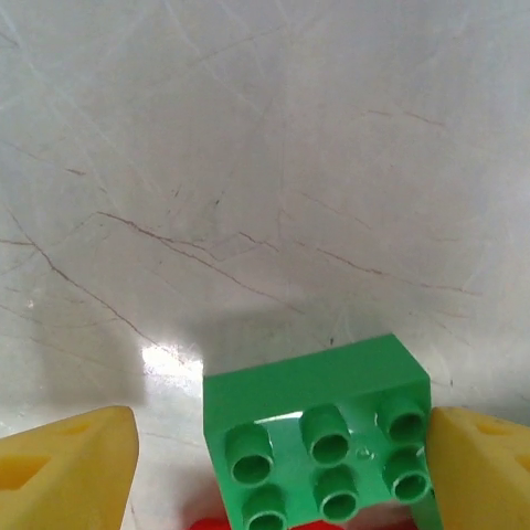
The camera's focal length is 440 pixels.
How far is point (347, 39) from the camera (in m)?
0.083
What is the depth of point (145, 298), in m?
0.093
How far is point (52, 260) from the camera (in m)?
0.088
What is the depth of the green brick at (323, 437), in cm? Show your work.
Real size ≈ 4.6 cm
Endpoints: (213, 463), (428, 413)
Size in the image = √((428 − 213)² + (463 − 413)²) = 221 px
Distance from the camera = focal length × real size / size in the image = 440 × 4.6 / 221 = 9.2 cm
